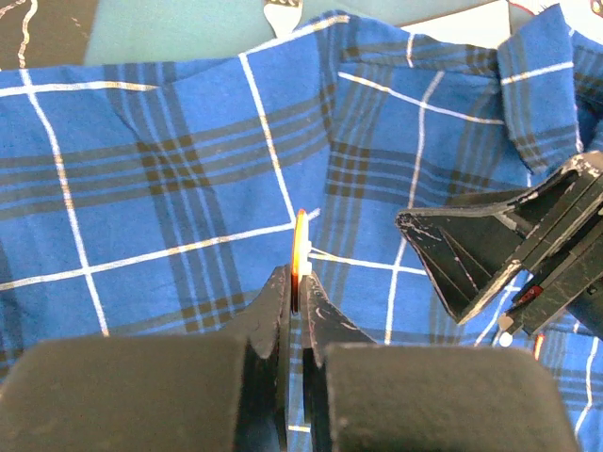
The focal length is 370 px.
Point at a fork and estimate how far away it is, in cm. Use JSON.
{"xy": [281, 24], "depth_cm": 25.5}
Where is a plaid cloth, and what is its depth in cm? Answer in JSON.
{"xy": [155, 181], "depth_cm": 22.3}
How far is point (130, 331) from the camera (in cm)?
21.8
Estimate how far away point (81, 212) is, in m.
0.211
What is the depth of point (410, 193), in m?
0.265
